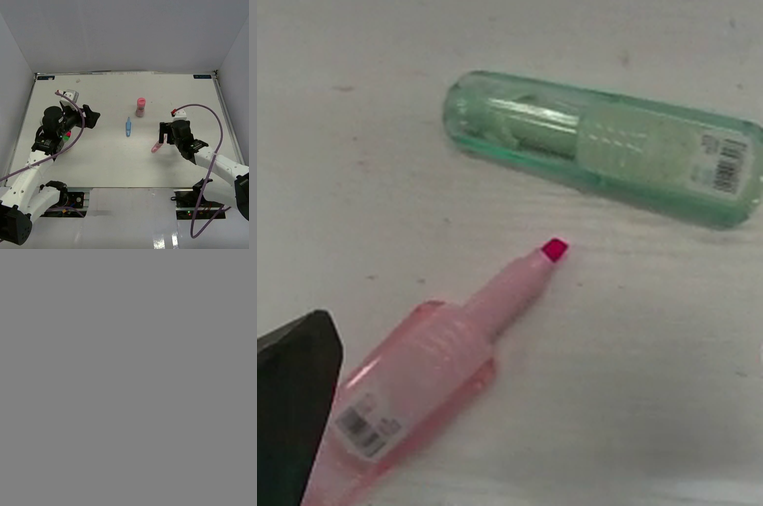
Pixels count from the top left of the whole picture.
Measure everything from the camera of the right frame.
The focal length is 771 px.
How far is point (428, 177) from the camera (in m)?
0.210
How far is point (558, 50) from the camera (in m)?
0.210
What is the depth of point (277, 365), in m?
0.122
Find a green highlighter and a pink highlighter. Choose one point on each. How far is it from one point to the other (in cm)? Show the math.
Green highlighter: pixel (603, 149), depth ≈ 19.7 cm
Pink highlighter: pixel (410, 395), depth ≈ 19.4 cm
Gap in the image plane ≈ 7.9 cm
Depth gap = 19.7 - 19.4 = 0.3 cm
Total distance = √(gap in the image plane² + depth gap²) = √(7.9² + 0.3²) = 7.9 cm
